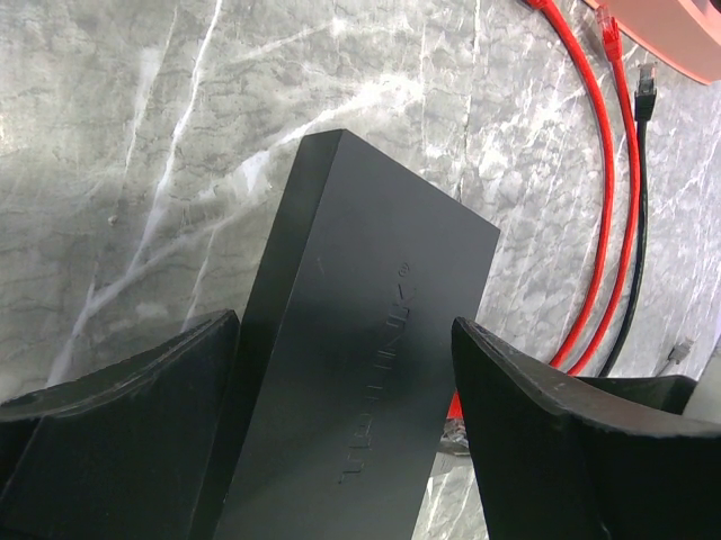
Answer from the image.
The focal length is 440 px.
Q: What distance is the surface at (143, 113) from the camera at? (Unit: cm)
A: 12.7 cm
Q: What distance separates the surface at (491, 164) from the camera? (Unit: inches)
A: 9.2 in
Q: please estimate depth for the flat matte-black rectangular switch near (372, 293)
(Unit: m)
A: 0.156 m
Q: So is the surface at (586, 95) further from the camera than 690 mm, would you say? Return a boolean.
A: false
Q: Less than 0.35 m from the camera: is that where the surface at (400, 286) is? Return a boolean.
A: true
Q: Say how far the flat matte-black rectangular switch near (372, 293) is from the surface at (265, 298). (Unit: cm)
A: 3.7 cm
